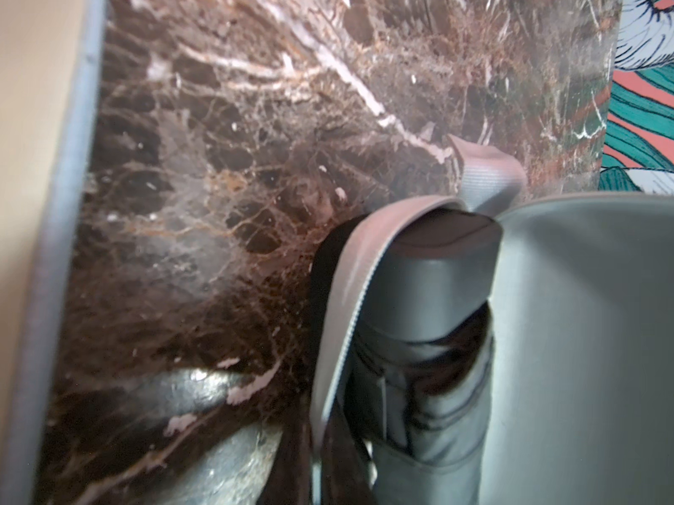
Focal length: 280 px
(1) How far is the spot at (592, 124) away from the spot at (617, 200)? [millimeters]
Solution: distance from the spot at (592, 124) to the spot at (617, 200) is roughly 372mm
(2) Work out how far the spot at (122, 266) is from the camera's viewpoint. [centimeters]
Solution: From where the picture was taken, the spot at (122, 266) is about 6.5cm away.
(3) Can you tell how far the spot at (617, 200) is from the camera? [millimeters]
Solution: The spot at (617, 200) appears at a camera distance of 122mm.
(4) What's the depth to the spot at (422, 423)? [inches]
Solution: The depth of the spot at (422, 423) is 3.0in.
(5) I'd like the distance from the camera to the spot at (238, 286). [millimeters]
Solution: The z-distance from the camera to the spot at (238, 286) is 87mm.
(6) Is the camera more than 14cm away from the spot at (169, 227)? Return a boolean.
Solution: False
